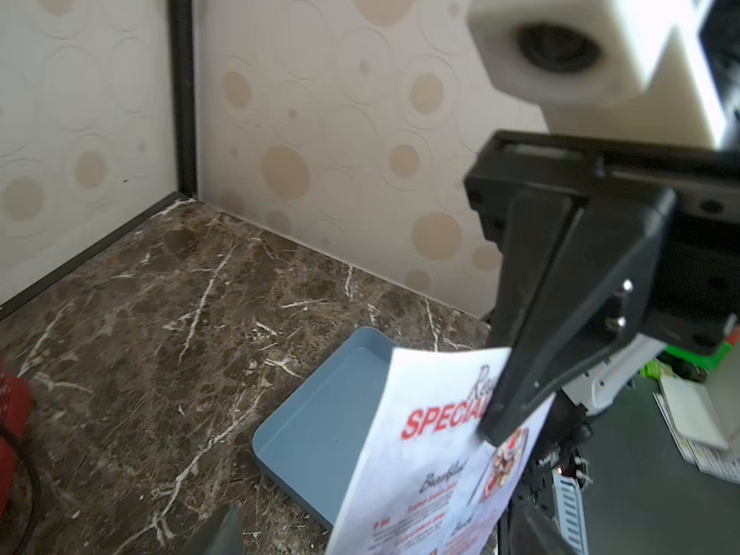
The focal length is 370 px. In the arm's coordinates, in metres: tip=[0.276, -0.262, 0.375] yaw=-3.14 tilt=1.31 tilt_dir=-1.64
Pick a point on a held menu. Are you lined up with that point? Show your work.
Held menu: at (425, 498)
Going straight down, the gripper lands at: (372, 528)
Gap right in the image ≈ 0.020 m
Gap up in the image ≈ 0.013 m
Image right, in the arm's axes = (cos(yaw), sin(yaw)) = (cos(-3.14), sin(-3.14)) = (-1.000, -0.002)
Image up, in the arm's axes = (-sin(yaw), cos(yaw)) = (0.002, -1.000)
Move = gap right × image right + gap up × image up = 0.020 × (-1.000, -0.002) + 0.013 × (0.002, -1.000) = (-0.020, -0.013) m
Target = tip + move = (0.276, -0.262) + (-0.020, -0.013) = (0.256, -0.275) m
Length of the move = √((-0.020)² + (-0.013)²) = 0.024 m
Lined up (within 0.02 m)? 0.024 ≥ 0.02, so no
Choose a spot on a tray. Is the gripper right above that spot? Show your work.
Tray: at (319, 433)
Going straight down, the gripper lands at: (372, 528)
Gap right in the image ≈ 0.016 m (as if seen from straight overhead; perspective puts the point's pixel left of the landing spot)
Gap up in the image ≈ 0.233 m
Image right, in the arm's axes = (cos(yaw), sin(yaw)) = (cos(-3.14), sin(-3.14)) = (-1.000, -0.002)
Image up, in the arm's axes = (-sin(yaw), cos(yaw)) = (0.002, -1.000)
Move = gap right × image right + gap up × image up = 0.016 × (-1.000, -0.002) + 0.233 × (0.002, -1.000) = (-0.016, -0.233) m
Target = tip + move = (0.276, -0.262) + (-0.016, -0.233) = (0.260, -0.495) m
Length of the move = √((-0.016)² + (-0.233)²) = 0.234 m
Lined up (within 0.02 m)? 0.234 ≥ 0.02, so no
